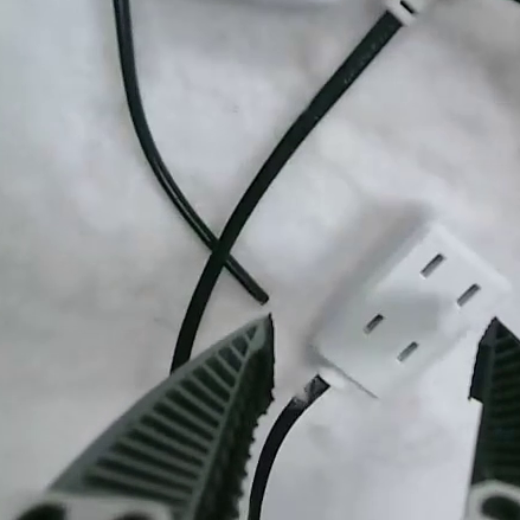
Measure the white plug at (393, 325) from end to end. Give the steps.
True size ≈ 5.2 cm
Opposite edges: (345, 374), (470, 249)
Size in pixels = sqrt((470 - 345)^2 + (374 - 249)^2) = 177 px
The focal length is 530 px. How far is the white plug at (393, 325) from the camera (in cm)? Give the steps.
Depth = focal length * true size / size in pixels = 530 * 5.2 / 177 = 15.6 cm
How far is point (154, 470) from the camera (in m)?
0.083
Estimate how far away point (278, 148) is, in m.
0.141
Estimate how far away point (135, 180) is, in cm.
15.0
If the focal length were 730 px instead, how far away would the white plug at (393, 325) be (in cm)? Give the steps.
Depth = focal length * true size / size in pixels = 730 * 5.2 / 177 = 21.4 cm
